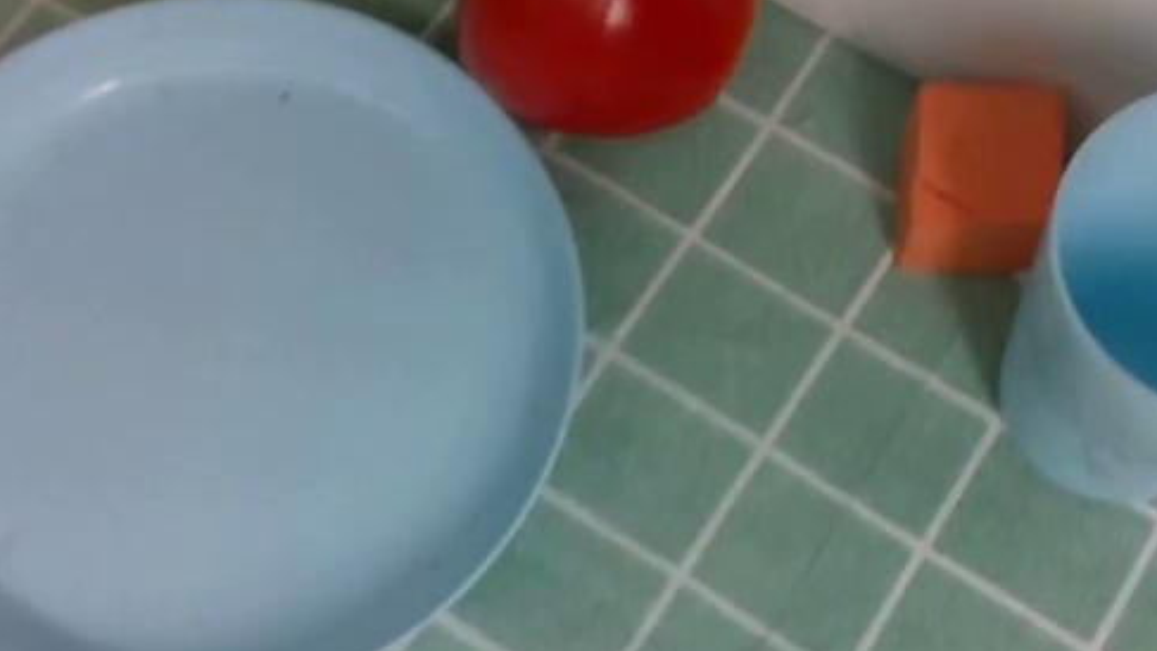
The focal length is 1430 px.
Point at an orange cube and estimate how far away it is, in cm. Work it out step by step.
Pixel: (980, 174)
Edges: (976, 269), (985, 86)
Size in the image = sqrt((985 - 976)^2 + (269 - 86)^2) = 183 px
Actual size ≈ 5.0 cm
Depth = focal length * actual size / size in the image = 1430 * 5.0 / 183 = 39.1 cm
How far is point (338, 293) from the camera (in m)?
0.399
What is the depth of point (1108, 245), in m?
0.392
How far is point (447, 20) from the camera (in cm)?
43.5
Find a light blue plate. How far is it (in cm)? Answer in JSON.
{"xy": [253, 288], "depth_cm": 39.8}
